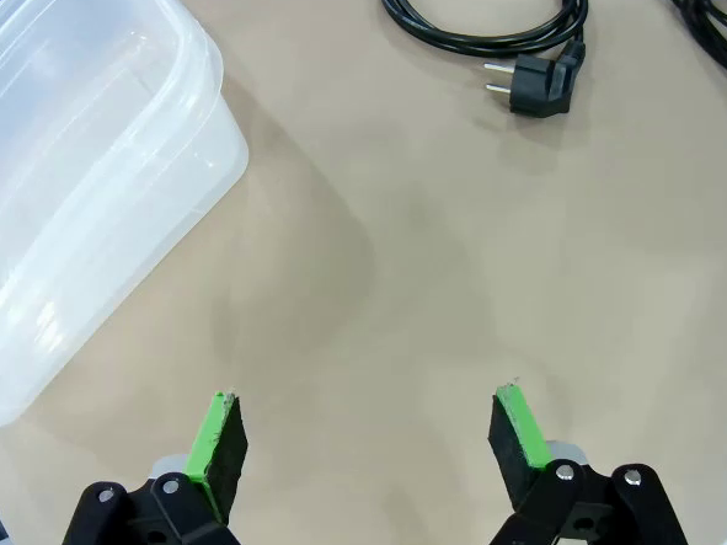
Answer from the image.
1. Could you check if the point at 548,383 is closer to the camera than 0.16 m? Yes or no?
No.
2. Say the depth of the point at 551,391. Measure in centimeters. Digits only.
22.5
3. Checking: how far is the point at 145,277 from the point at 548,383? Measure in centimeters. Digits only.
25.0
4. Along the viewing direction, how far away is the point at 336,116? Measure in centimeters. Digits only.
26.1
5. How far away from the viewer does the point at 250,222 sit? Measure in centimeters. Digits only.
25.9
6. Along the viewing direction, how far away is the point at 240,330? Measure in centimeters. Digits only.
25.1
